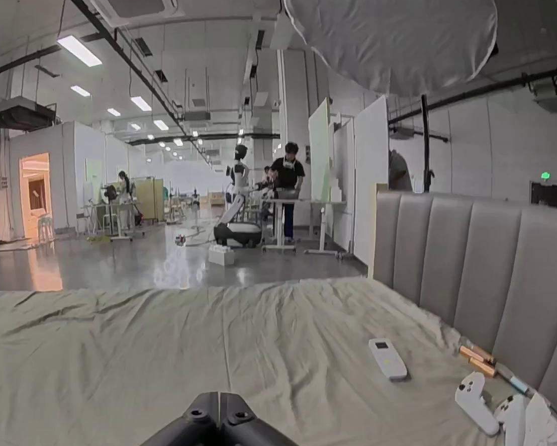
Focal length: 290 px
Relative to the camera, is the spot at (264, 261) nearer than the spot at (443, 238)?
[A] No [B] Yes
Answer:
A
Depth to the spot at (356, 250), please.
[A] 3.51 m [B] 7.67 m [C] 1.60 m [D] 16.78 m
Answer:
A
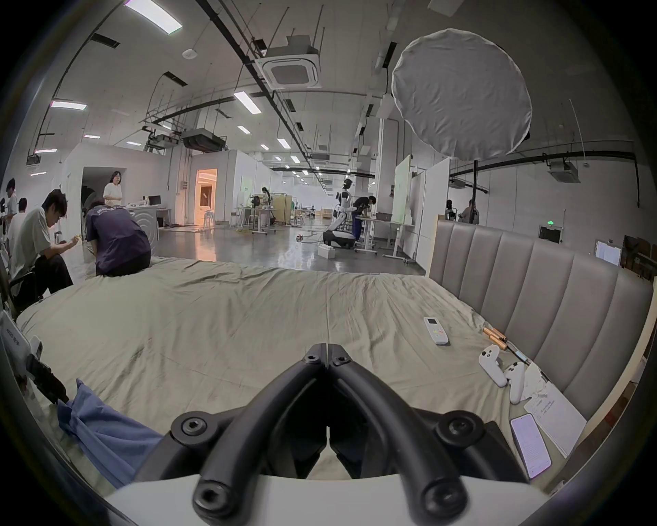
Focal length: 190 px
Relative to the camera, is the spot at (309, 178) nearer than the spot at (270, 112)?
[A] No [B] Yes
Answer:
A
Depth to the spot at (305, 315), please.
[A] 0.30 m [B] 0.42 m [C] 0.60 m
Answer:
C
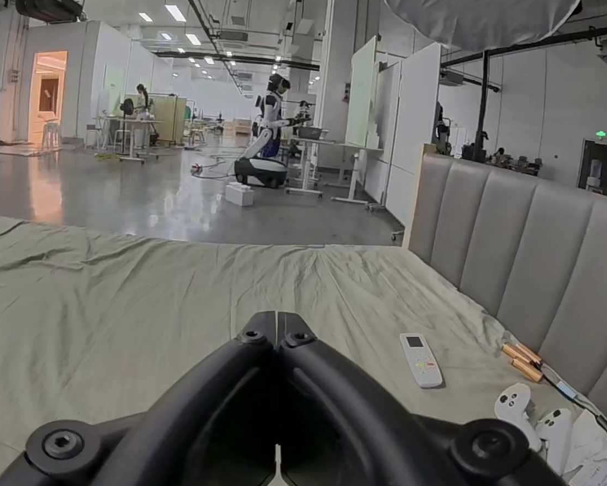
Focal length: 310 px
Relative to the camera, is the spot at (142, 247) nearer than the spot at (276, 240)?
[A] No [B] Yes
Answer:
B
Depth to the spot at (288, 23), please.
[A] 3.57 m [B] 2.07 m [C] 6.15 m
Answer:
C
